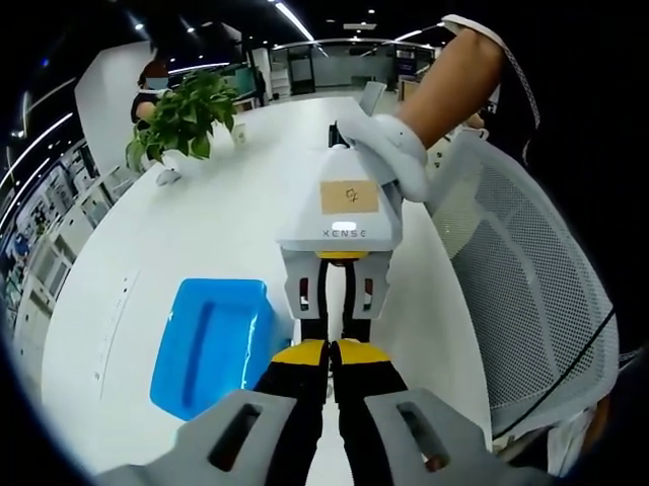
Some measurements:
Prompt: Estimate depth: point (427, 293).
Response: 24.8 centimetres

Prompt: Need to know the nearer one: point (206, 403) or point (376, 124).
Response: point (376, 124)

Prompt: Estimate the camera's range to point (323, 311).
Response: 16.7 centimetres

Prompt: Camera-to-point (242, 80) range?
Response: 123.3 centimetres

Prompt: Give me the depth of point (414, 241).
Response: 31.1 centimetres

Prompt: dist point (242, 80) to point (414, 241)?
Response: 178.9 centimetres

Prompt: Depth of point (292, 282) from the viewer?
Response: 16.0 centimetres

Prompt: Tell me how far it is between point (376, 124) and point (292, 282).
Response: 12.4 centimetres

